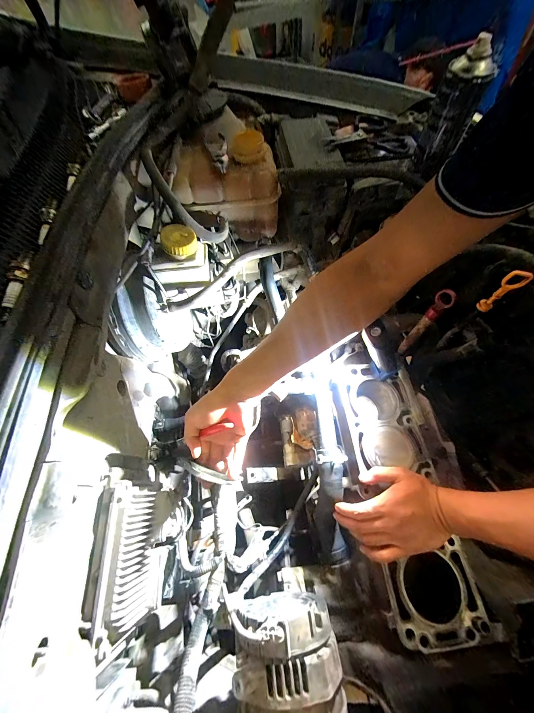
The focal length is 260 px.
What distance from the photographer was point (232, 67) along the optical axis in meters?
0.517

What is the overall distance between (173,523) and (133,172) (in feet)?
1.814

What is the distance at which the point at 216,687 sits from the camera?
0.425m

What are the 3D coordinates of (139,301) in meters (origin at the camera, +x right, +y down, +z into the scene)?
(-0.215, -0.092, 0.441)

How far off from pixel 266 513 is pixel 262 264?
675 millimetres

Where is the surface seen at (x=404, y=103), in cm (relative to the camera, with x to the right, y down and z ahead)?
(34.6, -63.4, 65.7)

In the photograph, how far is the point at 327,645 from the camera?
0.324 metres

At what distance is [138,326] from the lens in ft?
1.454

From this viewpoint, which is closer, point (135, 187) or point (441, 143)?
point (135, 187)

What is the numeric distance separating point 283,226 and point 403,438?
464mm

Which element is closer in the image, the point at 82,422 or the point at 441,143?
the point at 82,422

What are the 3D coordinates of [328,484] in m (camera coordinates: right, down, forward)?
(0.104, 0.218, 0.445)

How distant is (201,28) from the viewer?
21.41 inches

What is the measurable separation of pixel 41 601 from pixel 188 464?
8.13 inches

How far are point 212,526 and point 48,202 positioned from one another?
523mm

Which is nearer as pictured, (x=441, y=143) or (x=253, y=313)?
(x=441, y=143)

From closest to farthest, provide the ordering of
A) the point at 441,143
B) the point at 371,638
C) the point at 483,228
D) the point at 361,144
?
1. the point at 483,228
2. the point at 371,638
3. the point at 441,143
4. the point at 361,144

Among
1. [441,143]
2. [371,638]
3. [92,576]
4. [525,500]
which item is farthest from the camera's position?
[441,143]

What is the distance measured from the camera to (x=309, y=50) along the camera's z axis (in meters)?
1.779

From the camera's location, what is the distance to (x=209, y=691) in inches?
16.32

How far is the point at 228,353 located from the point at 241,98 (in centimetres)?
52.4

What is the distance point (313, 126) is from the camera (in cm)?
54.7

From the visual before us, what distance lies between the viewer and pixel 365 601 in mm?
405
